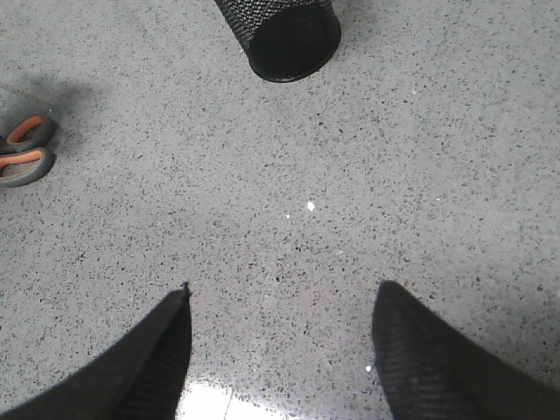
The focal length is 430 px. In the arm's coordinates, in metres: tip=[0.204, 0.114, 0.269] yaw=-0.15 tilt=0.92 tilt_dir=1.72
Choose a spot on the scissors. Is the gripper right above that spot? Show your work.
Scissors: at (18, 149)
Going straight down, the gripper lands at: (382, 376)
Offset right in the picture ≈ -0.316 m
Offset up in the picture ≈ 0.223 m
Picture right, in the arm's axes = (cos(yaw), sin(yaw)) = (cos(-0.15), sin(-0.15)) = (0.989, -0.149)
Picture up, in the arm's axes = (-sin(yaw), cos(yaw)) = (0.149, 0.989)
Move = offset right * picture right + offset up * picture up = -0.316 * (0.989, -0.149) + 0.223 * (0.149, 0.989) = (-0.279, 0.268) m
Goal = tip + move = (0.204, 0.114) + (-0.279, 0.268) = (-0.075, 0.382) m
Length of the move = sqrt((-0.279)^2 + 0.268^2) = 0.387 m
Lined up (within 0.02 m)? 0.387 >= 0.02, so no
